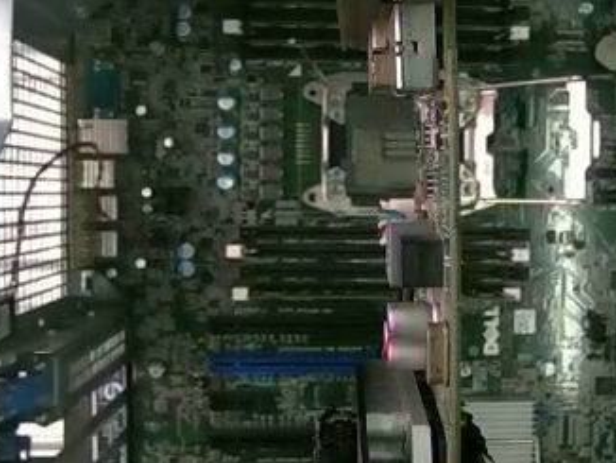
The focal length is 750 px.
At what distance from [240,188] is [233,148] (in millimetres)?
21

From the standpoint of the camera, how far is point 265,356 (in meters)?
0.400

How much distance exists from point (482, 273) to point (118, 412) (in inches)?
7.91

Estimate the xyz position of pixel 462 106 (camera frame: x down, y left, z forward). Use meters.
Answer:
(-0.066, -0.081, 0.385)

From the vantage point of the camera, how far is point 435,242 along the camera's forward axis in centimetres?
12.9

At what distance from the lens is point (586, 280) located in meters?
0.393

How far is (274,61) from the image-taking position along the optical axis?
0.392 m

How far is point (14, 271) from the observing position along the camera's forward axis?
0.279m

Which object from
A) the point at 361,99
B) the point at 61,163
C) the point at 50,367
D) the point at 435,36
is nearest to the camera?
the point at 435,36

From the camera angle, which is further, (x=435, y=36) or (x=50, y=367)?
(x=50, y=367)

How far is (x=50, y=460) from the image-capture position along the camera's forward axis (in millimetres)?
301

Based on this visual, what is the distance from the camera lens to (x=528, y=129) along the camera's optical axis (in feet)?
1.278

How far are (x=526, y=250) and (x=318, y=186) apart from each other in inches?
4.53

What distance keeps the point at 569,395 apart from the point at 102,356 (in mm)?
243

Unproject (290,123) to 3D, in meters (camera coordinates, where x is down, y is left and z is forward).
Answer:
(-0.057, 0.009, 0.394)

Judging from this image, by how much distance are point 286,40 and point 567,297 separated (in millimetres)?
204

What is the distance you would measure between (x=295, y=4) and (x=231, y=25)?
0.038 meters

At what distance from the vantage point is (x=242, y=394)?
1.321 ft

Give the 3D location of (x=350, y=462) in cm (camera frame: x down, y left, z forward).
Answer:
(4.0, -0.7, 12.9)

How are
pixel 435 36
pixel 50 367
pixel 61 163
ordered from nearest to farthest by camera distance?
1. pixel 435 36
2. pixel 50 367
3. pixel 61 163

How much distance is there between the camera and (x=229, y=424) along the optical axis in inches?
15.93

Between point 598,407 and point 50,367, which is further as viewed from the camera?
point 598,407

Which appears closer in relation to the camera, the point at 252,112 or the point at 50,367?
the point at 50,367
